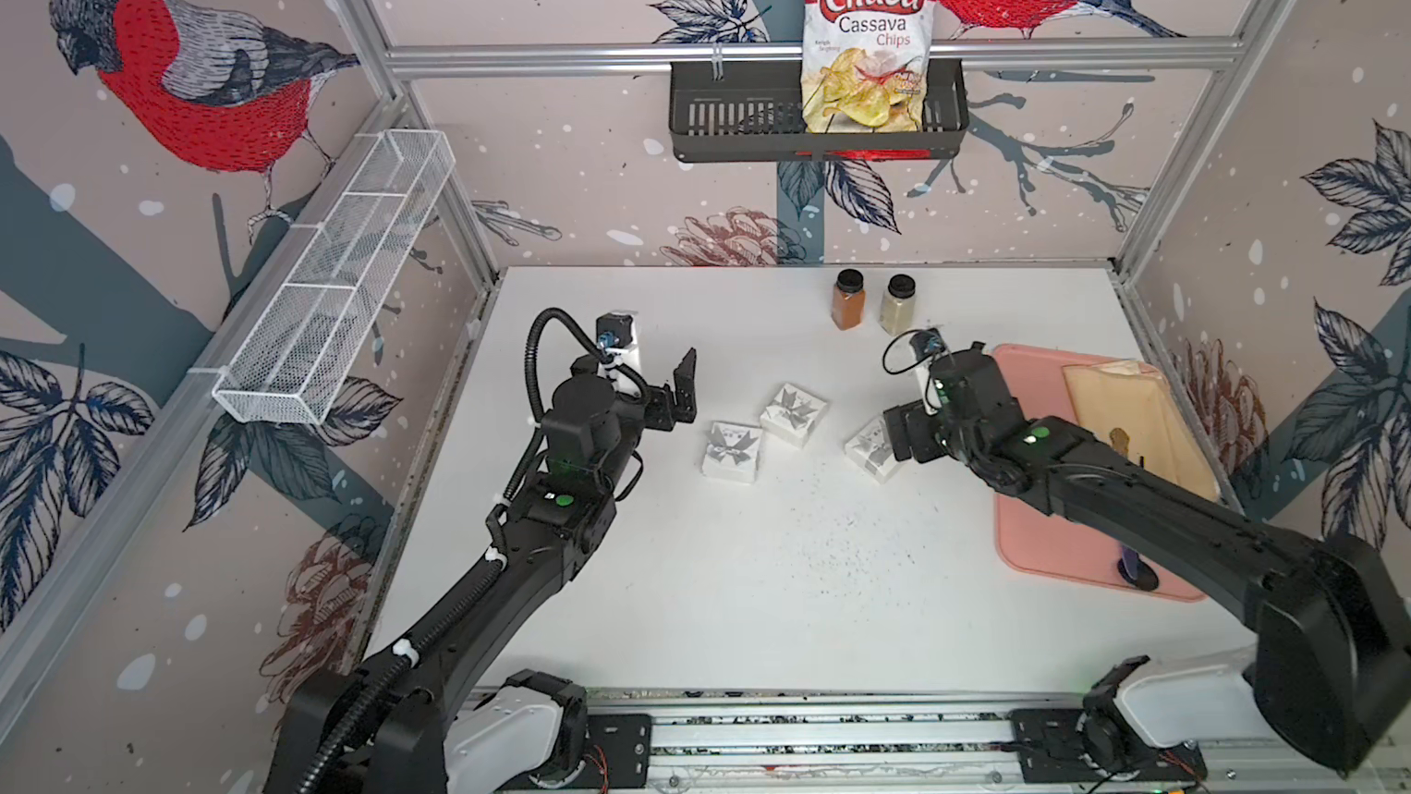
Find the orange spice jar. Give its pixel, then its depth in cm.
(847, 297), 107.8 cm
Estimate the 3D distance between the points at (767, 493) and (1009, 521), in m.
0.333
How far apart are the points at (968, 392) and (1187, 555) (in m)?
0.222
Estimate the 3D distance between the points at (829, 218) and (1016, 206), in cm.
33.0
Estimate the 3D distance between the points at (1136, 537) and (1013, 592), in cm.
27.3
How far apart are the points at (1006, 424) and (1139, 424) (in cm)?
47.0
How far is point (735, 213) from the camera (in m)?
1.194
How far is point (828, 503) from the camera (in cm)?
93.8
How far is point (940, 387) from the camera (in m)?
0.677
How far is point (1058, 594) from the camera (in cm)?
86.3
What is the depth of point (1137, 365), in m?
1.070
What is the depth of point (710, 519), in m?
0.923
